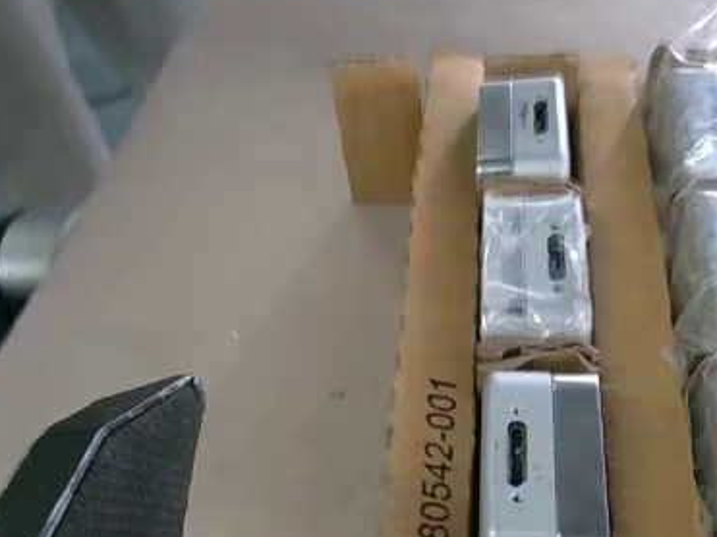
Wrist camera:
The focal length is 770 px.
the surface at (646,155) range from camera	202 millimetres
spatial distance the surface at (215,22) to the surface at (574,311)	228 millimetres
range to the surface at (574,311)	159 millimetres
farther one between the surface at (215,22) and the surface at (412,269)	The surface at (215,22)
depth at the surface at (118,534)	73 millimetres
